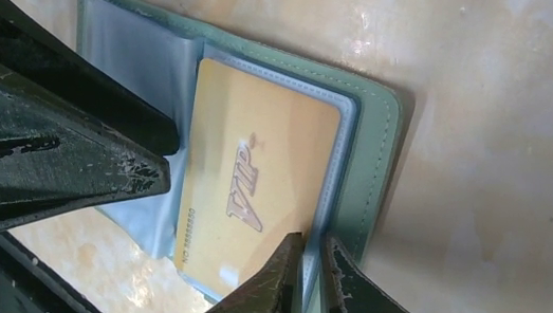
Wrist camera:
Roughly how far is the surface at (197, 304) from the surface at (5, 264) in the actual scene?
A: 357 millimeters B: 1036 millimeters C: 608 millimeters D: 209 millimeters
D: 209 millimeters

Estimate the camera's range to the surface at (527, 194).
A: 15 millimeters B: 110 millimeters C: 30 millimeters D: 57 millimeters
B: 110 millimeters

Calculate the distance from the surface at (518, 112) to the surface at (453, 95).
17 millimeters

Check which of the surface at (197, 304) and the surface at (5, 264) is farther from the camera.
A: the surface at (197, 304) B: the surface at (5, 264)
B: the surface at (5, 264)

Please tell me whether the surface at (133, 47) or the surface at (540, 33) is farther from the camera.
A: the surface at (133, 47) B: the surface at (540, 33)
A: the surface at (133, 47)

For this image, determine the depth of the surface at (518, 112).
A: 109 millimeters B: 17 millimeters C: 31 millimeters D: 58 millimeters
A: 109 millimeters

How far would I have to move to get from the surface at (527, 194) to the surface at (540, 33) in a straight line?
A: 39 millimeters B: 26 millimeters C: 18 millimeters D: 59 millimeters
A: 39 millimeters

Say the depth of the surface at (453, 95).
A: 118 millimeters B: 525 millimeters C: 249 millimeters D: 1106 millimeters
A: 118 millimeters

